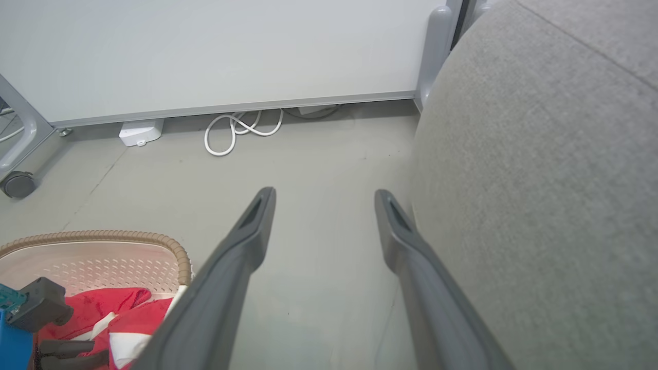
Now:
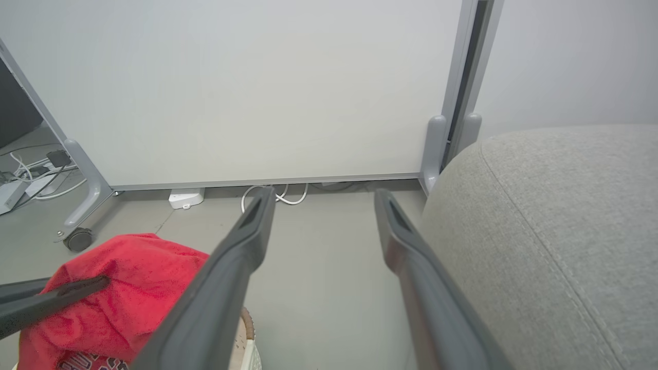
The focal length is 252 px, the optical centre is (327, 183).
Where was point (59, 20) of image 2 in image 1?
out of view
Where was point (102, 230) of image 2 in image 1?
[46, 175]
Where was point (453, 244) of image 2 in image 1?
[468, 141]
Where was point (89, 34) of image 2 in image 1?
out of view
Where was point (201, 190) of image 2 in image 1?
[158, 123]
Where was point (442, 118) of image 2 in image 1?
[447, 10]
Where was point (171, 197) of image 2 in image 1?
[122, 132]
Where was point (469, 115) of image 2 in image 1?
[480, 7]
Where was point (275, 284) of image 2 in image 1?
hidden
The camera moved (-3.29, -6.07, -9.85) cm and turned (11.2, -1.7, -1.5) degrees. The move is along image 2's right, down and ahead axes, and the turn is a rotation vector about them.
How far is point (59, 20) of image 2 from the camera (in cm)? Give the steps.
Same point in image 1: out of view, so can't triangulate
Depth ~ 47.2 cm
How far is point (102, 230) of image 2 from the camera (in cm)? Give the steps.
Same point in image 1: (46, 175)
Lens distortion: too large to triangulate
Depth ~ 71.5 cm
